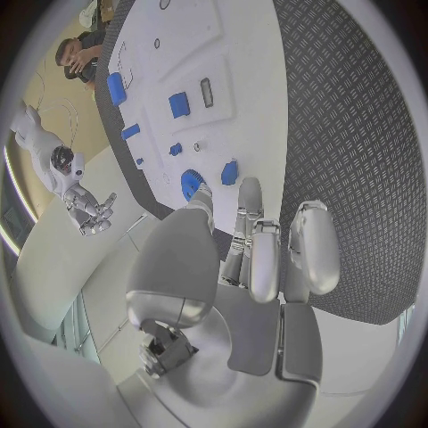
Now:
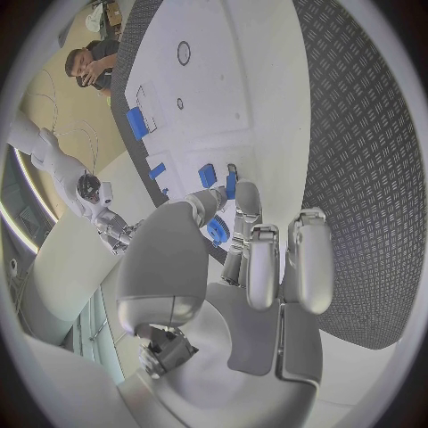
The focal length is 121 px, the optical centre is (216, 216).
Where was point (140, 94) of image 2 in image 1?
[122, 52]
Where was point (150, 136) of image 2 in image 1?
[127, 102]
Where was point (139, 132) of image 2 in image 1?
[117, 96]
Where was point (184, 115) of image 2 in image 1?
[160, 54]
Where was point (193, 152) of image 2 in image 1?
[167, 92]
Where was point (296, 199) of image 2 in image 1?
[281, 101]
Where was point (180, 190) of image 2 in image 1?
[154, 154]
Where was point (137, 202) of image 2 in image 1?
[119, 200]
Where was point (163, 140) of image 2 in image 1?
[139, 98]
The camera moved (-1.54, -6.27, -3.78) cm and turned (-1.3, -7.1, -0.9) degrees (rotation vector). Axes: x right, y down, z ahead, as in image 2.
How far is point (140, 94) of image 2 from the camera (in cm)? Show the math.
Same point in image 1: (122, 52)
Lens distortion: too large to triangulate
Depth by eye ≈ 14.2 cm
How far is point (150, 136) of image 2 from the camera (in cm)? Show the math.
Same point in image 1: (127, 102)
Lens distortion: too large to triangulate
Depth by eye ≈ 24.2 cm
